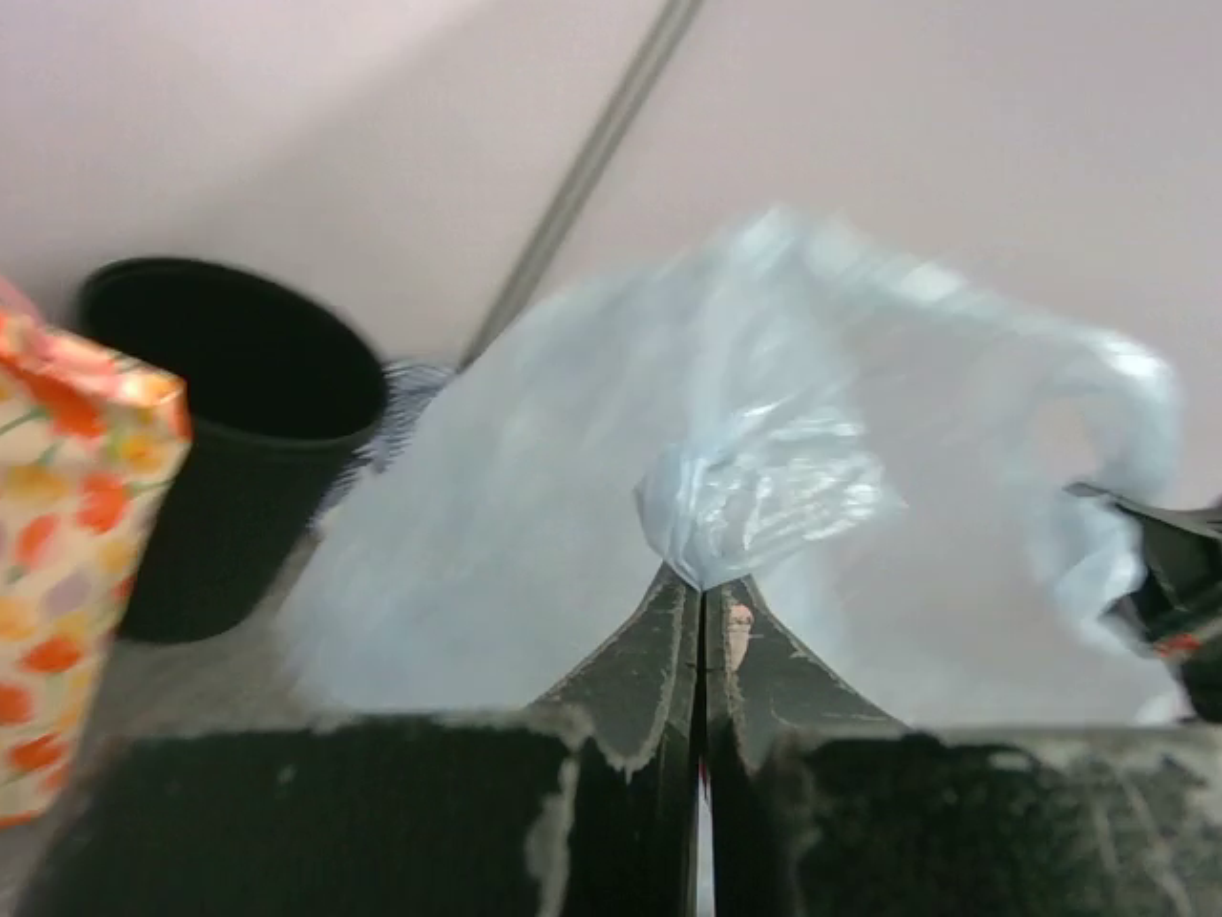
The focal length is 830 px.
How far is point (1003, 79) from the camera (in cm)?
74.3
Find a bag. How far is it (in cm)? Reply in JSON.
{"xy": [42, 438], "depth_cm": 40.4}
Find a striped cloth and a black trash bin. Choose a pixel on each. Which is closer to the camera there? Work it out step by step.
Striped cloth: pixel (413, 373), depth: about 102.1 cm
Black trash bin: pixel (277, 371), depth: about 76.2 cm
Comparison: 76.2 < 102.1
Closer: black trash bin
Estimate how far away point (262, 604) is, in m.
0.80
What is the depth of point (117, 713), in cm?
65.7
